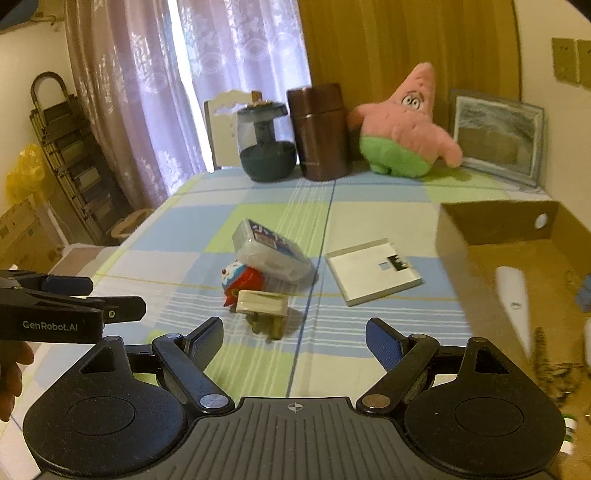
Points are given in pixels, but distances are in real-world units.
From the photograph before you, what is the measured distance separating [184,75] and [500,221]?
1614 millimetres

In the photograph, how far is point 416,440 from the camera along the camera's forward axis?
4.2cm

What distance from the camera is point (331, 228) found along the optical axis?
392 millimetres

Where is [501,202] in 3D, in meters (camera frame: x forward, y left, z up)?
(0.263, -0.253, 0.065)

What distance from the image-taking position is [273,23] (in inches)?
40.37

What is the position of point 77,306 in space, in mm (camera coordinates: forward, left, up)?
(117, 121, -28)

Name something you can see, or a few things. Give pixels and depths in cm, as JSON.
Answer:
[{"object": "cardboard tray", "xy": [480, 225], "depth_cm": 28.4}, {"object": "white stick", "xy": [511, 295], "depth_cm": 21.1}]

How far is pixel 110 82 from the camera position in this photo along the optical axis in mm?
1257

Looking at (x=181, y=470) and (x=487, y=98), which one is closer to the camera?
(x=181, y=470)

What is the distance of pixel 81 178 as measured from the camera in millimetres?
1523

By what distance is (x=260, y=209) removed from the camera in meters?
0.474

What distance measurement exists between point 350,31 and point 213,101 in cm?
96.0

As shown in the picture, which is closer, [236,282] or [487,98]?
[236,282]

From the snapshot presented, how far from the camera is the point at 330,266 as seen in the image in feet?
1.057

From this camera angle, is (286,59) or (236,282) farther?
(286,59)

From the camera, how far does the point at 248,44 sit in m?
1.094

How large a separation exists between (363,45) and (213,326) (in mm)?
588

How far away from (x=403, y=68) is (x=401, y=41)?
0.061 m
